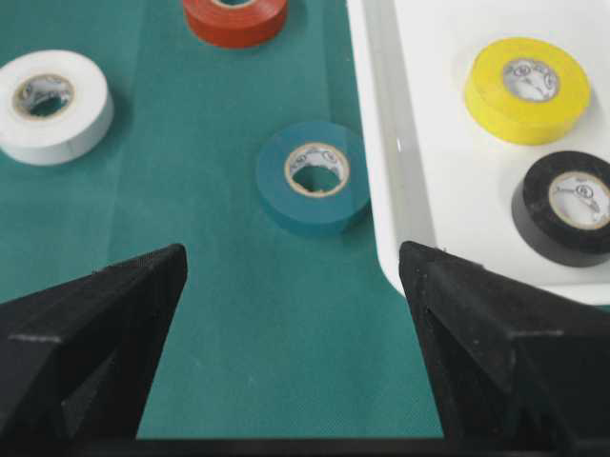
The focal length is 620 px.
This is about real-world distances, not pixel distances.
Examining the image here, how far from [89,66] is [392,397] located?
267 mm

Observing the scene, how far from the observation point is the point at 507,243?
34.9 cm

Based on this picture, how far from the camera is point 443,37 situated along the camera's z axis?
422 millimetres

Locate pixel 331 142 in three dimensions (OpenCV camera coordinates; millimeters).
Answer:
(18, -56, 362)

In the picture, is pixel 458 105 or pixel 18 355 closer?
pixel 18 355

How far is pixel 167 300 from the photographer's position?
14.1cm

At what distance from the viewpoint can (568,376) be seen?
79 mm

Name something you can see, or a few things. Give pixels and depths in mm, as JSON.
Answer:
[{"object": "teal roll", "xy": [315, 175], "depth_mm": 367}]

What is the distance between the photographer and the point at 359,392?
308 millimetres

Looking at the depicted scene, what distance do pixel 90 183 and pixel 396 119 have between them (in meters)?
0.190

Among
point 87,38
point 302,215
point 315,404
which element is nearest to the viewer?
point 315,404

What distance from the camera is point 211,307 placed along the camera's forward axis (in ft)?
1.073

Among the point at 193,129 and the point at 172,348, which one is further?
the point at 193,129

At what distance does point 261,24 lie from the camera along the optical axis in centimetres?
40.5

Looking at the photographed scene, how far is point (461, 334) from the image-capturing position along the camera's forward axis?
110mm

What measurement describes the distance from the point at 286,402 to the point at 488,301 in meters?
0.215

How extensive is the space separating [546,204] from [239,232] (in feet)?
0.559

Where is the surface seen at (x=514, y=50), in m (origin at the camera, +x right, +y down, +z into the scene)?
(0.136, -0.119, 0.392)
